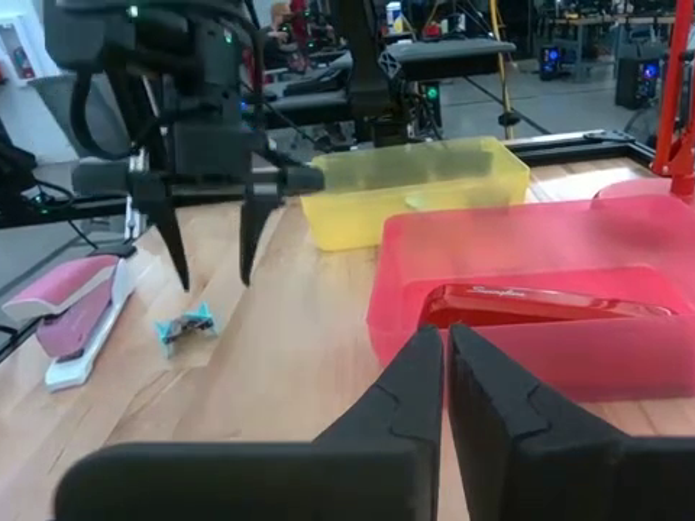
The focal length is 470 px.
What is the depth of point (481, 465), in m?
0.07
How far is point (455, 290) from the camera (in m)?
0.32
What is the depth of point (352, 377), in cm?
34.5
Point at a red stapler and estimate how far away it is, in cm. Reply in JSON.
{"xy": [477, 304], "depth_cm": 30.9}
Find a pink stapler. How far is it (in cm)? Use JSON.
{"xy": [80, 294], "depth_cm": 38.5}
